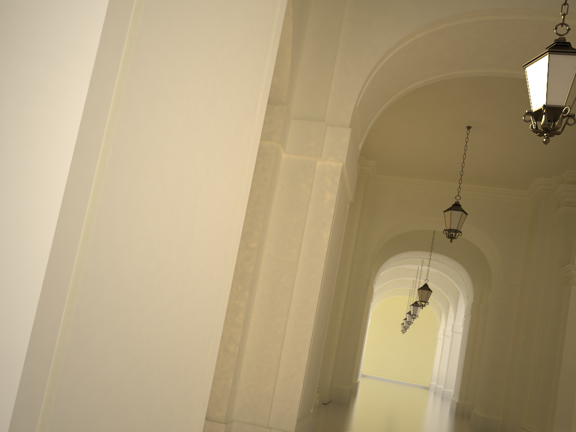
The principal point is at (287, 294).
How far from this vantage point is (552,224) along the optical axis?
12256mm

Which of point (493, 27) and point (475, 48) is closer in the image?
point (493, 27)

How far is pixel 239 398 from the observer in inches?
219

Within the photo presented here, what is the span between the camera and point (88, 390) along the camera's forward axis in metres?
1.47

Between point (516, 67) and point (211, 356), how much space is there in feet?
21.2

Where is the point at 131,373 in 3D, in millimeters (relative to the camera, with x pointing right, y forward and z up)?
(-542, 1705, -274)

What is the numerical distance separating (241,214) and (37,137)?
4.47 ft

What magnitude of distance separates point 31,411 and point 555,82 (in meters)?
4.17

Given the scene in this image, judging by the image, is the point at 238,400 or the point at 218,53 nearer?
the point at 218,53

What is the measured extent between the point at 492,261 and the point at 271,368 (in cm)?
1094

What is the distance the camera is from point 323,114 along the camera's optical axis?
5805 mm

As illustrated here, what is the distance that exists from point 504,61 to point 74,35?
683 centimetres

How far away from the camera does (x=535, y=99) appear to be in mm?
3904

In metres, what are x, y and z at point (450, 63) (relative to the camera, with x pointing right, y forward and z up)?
(2.22, 6.74, 3.16)

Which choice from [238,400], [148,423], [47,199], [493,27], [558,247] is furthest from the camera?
[558,247]

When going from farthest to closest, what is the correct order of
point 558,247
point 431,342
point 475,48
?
point 431,342 → point 558,247 → point 475,48

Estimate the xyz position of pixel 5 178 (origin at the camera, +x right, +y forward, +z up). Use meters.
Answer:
(-0.72, 1.27, 0.30)

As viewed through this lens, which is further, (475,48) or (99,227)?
(475,48)

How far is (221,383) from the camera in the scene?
17.4 ft

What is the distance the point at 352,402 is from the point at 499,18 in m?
10.9

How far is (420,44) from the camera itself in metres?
6.17

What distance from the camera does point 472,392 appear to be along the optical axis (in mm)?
17242

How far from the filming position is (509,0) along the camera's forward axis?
18.6ft
